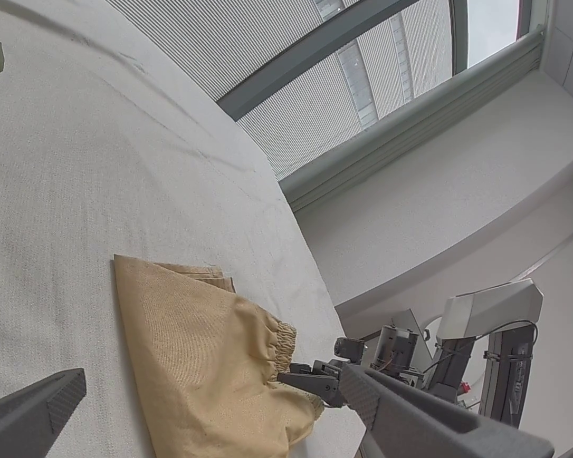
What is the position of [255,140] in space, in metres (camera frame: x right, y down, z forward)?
(-0.169, -0.527, 1.599)

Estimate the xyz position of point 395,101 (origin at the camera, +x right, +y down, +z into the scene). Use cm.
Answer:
(77.2, -84.5, 177.9)

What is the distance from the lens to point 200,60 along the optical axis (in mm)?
1131

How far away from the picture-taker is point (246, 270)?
51.3cm

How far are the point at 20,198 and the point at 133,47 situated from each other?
0.672m

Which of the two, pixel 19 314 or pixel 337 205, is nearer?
pixel 19 314

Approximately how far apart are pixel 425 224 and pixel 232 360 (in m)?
1.943

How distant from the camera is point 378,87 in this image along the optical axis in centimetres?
162.2

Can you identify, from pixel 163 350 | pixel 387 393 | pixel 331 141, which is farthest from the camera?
pixel 331 141

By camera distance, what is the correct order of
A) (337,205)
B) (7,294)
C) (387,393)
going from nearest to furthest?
1. (387,393)
2. (7,294)
3. (337,205)

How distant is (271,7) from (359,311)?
2252 mm

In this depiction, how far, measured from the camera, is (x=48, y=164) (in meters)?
0.201

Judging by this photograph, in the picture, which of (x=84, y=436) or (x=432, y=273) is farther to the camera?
(x=432, y=273)

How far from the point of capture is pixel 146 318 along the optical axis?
212mm

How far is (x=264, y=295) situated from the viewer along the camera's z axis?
1.727 feet

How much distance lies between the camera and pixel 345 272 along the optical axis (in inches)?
79.45

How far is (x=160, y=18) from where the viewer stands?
88.0 centimetres

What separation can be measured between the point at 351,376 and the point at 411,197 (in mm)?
2126

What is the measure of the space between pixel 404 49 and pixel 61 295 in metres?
1.936

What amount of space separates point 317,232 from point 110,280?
1.979m

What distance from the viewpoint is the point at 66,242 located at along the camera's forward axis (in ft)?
0.620

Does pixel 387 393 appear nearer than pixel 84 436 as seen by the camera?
Yes

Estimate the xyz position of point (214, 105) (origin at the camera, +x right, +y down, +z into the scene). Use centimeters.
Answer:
(-28.9, -53.9, 109.7)
